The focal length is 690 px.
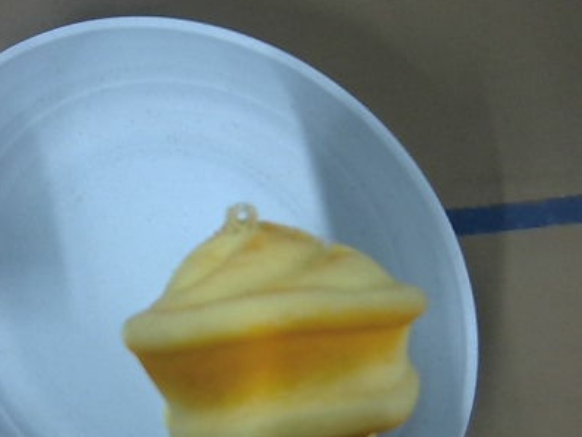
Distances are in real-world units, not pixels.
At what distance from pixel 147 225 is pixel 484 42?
12.8 centimetres

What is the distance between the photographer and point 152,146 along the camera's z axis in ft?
0.766

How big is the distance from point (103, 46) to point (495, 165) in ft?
0.439

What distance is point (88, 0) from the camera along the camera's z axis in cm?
22.6

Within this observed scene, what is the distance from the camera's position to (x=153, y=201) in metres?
0.238

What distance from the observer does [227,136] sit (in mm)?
231

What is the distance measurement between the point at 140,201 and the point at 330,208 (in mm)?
66

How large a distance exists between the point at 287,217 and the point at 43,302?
0.095 metres

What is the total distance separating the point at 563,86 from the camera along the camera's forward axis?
0.766ft

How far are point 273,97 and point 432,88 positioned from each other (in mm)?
54

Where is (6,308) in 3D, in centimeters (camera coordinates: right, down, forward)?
(-10.5, 3.3, 24.7)

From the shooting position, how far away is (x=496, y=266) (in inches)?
9.75

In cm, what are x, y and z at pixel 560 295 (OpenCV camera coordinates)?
(9.4, 2.7, 25.0)

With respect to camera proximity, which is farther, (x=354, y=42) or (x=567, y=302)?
(x=567, y=302)

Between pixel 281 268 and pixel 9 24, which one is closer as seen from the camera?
pixel 281 268

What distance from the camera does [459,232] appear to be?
0.245 metres

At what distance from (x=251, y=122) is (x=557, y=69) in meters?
0.100

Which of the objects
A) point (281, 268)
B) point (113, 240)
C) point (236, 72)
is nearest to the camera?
point (281, 268)

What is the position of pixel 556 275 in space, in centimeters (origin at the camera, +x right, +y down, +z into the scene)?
(9.2, 2.0, 24.9)

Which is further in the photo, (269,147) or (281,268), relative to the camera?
(269,147)

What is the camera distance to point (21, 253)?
242 millimetres

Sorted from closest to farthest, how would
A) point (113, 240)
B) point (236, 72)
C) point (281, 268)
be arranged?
point (281, 268)
point (236, 72)
point (113, 240)

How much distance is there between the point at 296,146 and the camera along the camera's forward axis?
23.0 cm
